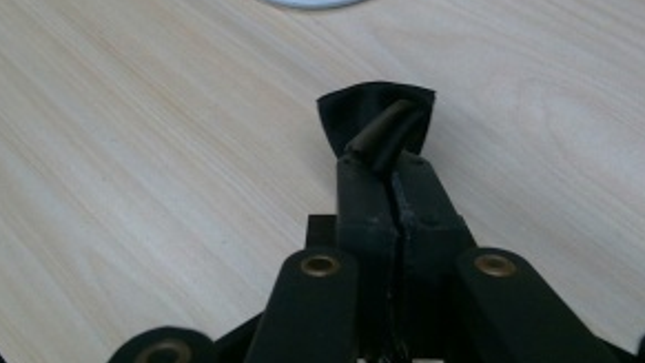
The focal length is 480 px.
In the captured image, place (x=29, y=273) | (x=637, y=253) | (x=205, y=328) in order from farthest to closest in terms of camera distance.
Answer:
1. (x=29, y=273)
2. (x=205, y=328)
3. (x=637, y=253)

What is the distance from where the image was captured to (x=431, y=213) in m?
0.084

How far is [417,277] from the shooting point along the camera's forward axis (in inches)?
3.19

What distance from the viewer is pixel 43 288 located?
24.4 cm

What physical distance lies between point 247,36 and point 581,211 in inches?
7.07

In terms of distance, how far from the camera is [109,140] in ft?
0.835

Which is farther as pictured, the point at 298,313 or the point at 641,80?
the point at 641,80

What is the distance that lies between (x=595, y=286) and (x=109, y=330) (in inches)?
8.43

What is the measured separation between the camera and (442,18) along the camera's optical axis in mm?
229

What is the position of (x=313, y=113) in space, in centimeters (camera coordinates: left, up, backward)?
(0.4, 3.3, -23.3)

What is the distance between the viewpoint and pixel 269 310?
64 mm

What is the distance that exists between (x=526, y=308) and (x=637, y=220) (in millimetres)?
163

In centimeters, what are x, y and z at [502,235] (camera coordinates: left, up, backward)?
(-7.6, -2.3, -20.2)

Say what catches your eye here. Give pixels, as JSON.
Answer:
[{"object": "black fabric", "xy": [377, 120]}]

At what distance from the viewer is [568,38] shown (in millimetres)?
213

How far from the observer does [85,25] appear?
10.87 inches

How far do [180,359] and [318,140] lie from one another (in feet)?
0.575

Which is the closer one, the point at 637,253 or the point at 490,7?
the point at 637,253
